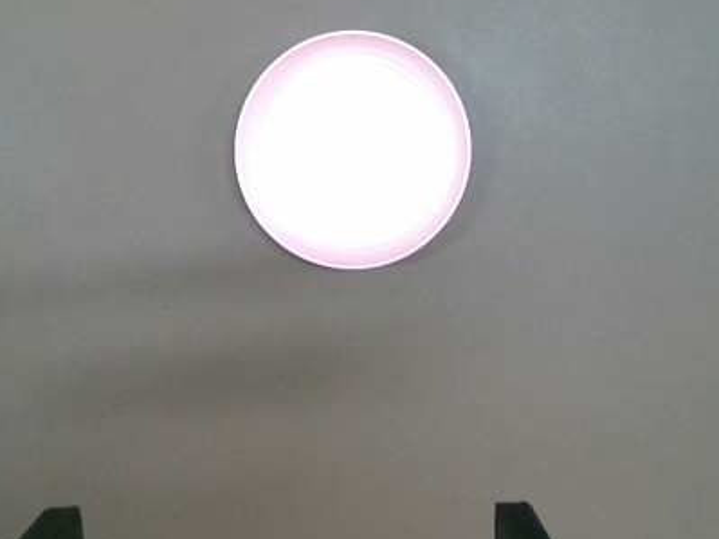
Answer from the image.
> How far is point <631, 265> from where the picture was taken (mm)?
It's about 612 mm away.
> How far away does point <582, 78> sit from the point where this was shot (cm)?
58.6 cm or so.
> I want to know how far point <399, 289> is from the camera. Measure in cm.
Its depth is about 62.0 cm.
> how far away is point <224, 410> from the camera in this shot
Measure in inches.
Roughly 25.3 in from the viewpoint.
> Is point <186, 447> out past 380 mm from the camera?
Yep
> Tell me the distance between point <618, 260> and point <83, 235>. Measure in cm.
It's about 47.3 cm.
